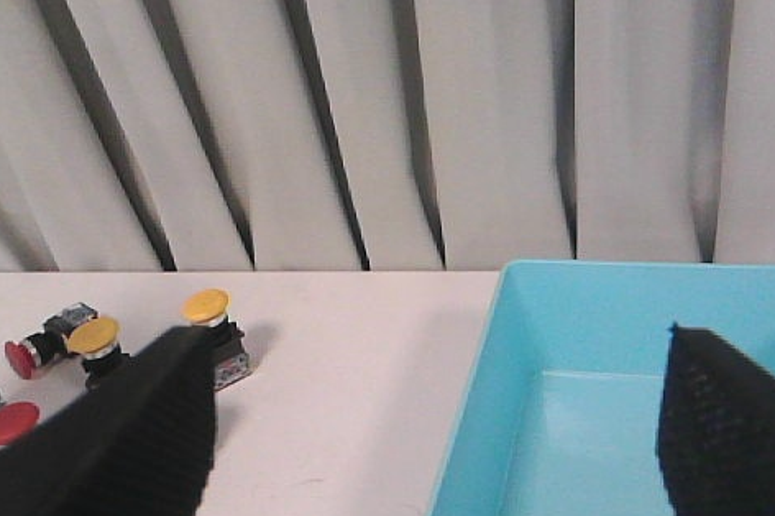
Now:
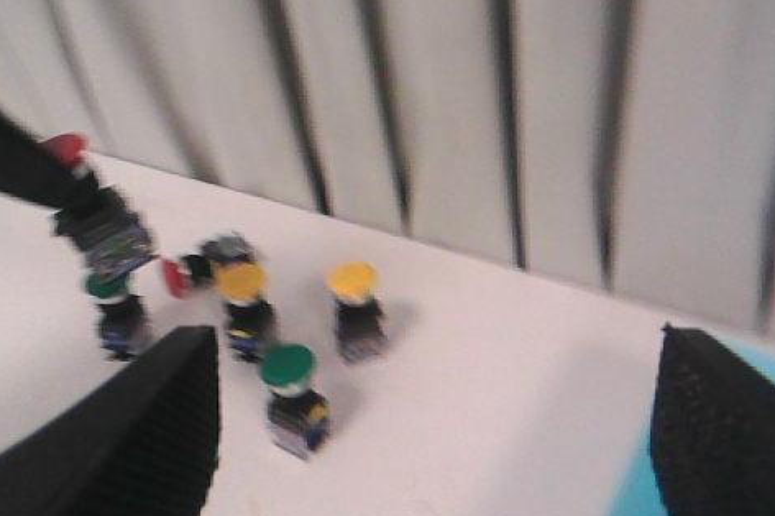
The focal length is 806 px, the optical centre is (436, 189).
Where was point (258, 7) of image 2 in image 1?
[59, 80]
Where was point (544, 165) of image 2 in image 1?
[361, 164]
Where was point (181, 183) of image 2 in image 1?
[14, 278]
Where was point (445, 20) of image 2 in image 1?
[241, 50]
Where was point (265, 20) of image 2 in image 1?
[69, 92]
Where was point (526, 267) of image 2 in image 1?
[369, 268]
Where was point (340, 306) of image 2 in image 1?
hidden
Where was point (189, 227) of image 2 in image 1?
[30, 315]
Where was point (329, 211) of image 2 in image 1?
[172, 267]
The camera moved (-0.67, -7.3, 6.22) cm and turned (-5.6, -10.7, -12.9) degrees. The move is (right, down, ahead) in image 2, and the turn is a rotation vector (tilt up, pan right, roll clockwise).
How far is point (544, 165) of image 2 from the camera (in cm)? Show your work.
Match in image 1: (361, 164)
Lens distortion: small
Corrected for the turn = (361, 164) rotated by (5.6, 10.7, 12.9) degrees = (527, 86)
Shift in y = 86 - 165 = -79 px
Pixels from centre = 86 - 189 = -103 px
Depth = (focal length * move down - pixels from centre * move ahead) / shift = (806 * (-7.3) - (-103) * 6.22) / (-79) = (-5883.8 - (-640.66)) / (-79) = -5243.14 / (-79) = 66.4 cm
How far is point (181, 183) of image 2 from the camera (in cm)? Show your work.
Match in image 1: (14, 278)
Lens distortion: small
Corrected for the turn = (14, 278) rotated by (5.6, 10.7, 12.9) degrees = (190, 123)
Shift in y = 123 - 183 = -60 px
Pixels from centre = 123 - 189 = -66 px
Depth = (focal length * move down - pixels from centre * move ahead) / shift = (806 * (-7.3) - (-66) * 6.22) / (-60) = (-5883.8 - (-410.52)) / (-60) = -5473.28 / (-60) = 91.2 cm
